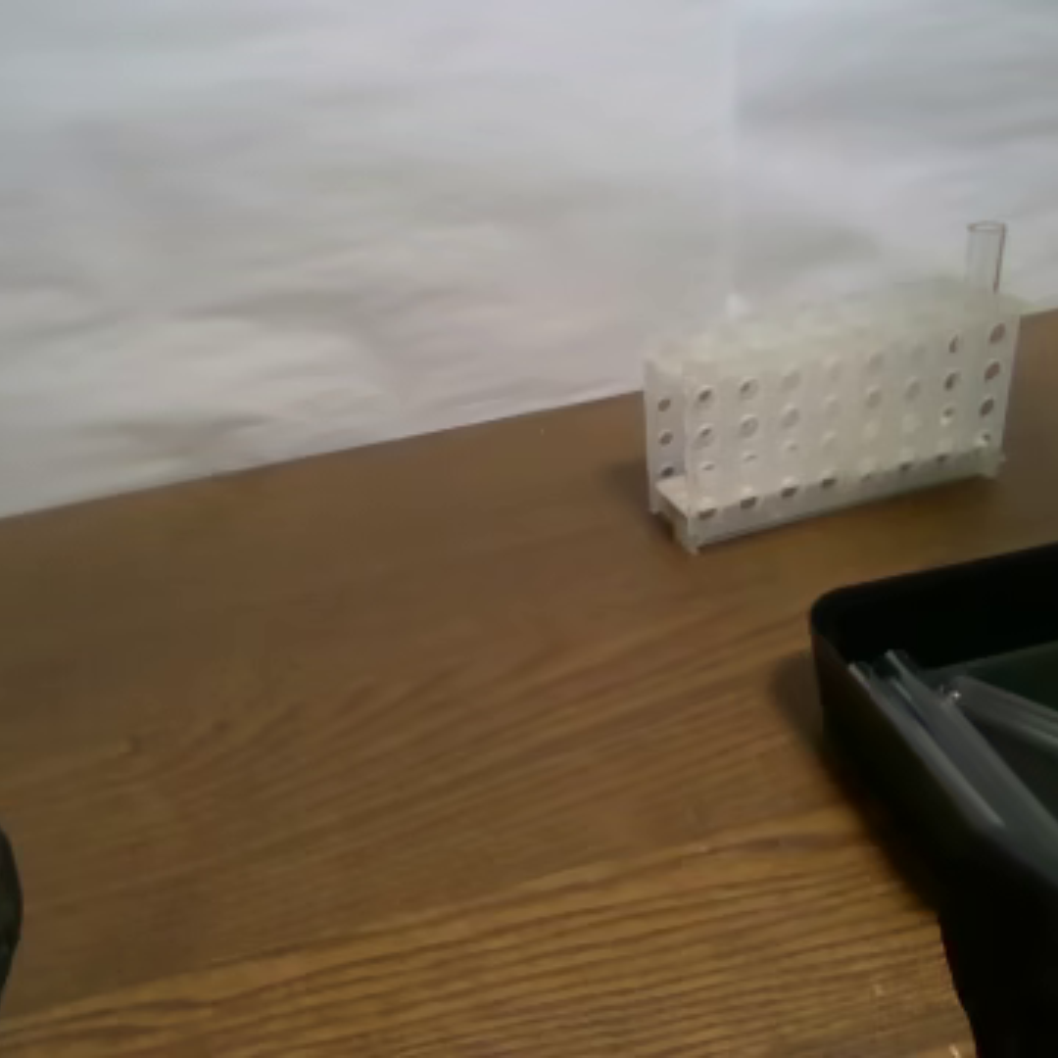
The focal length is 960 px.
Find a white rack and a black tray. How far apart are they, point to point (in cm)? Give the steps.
White rack: pixel (836, 418), depth ≈ 46.8 cm
Black tray: pixel (1027, 577), depth ≈ 36.3 cm
Offset in the image plane ≈ 8.1 cm
Depth offset = 46.8 − 36.3 = 10.5 cm
Straight-line distance = √(offset in the image plane² + depth offset²) = √(8.1² + 10.5²) = 13.3 cm
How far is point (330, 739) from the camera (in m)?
0.390
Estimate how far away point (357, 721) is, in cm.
39.7
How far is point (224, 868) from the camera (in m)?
0.337
